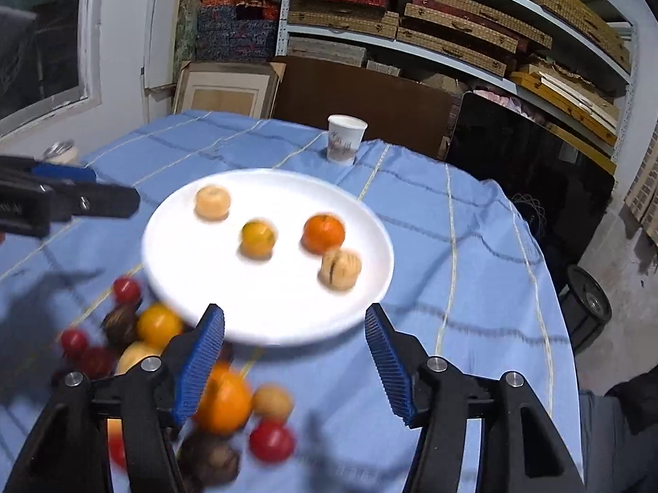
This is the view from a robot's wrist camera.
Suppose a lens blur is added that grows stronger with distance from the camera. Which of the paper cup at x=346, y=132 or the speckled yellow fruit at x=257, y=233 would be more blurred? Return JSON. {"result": "the paper cup"}
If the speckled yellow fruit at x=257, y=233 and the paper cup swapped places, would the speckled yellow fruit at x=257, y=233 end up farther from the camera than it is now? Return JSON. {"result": "yes"}
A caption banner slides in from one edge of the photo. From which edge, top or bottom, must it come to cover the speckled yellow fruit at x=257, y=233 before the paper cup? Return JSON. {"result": "bottom"}
